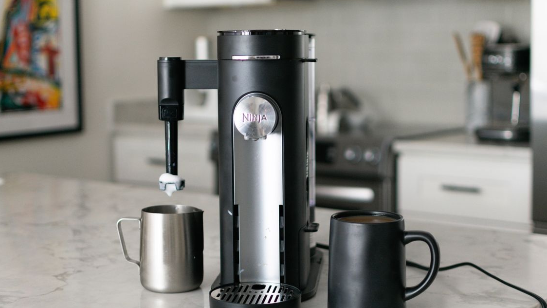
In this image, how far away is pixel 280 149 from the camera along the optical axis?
3.09ft

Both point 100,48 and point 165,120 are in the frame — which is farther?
point 100,48

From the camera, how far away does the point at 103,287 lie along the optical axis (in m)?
1.04

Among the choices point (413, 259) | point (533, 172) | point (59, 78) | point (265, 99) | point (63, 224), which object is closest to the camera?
point (265, 99)

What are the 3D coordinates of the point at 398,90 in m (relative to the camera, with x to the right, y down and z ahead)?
(0.61, -0.31, 3.46)

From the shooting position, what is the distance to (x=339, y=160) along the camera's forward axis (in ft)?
9.46

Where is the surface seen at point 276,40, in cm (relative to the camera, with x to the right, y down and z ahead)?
(0, -15, 93)

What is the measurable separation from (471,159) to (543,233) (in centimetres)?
37

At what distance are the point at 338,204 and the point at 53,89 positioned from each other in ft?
4.61

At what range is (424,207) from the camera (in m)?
2.77

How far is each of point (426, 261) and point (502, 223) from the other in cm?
157

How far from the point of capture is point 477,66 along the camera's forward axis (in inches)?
120

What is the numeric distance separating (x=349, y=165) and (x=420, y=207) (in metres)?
0.32

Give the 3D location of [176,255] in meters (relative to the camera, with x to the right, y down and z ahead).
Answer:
(-0.14, 0.14, 0.99)

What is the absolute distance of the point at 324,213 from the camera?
1.57m

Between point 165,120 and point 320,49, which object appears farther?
point 320,49

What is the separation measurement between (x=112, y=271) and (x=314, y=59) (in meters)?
0.46

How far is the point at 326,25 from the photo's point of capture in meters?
3.63

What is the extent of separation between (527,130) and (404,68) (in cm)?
85

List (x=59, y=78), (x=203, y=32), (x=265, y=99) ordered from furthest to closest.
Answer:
(x=203, y=32)
(x=59, y=78)
(x=265, y=99)

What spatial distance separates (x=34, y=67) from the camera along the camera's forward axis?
10.3 ft

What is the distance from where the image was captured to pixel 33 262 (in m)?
1.18

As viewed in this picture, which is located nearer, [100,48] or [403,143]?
[403,143]
